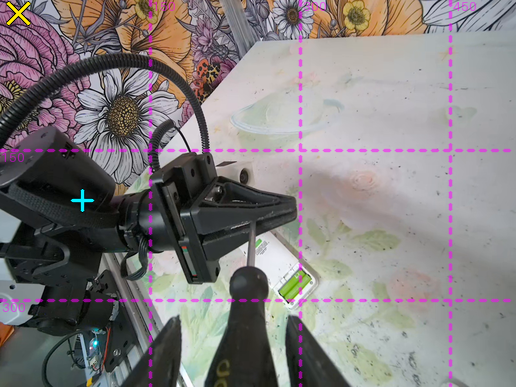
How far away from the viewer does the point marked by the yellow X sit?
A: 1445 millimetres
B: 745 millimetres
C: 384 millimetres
C
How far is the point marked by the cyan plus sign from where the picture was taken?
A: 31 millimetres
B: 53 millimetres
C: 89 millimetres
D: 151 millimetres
D
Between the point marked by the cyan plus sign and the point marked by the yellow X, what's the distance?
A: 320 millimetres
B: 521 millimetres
B
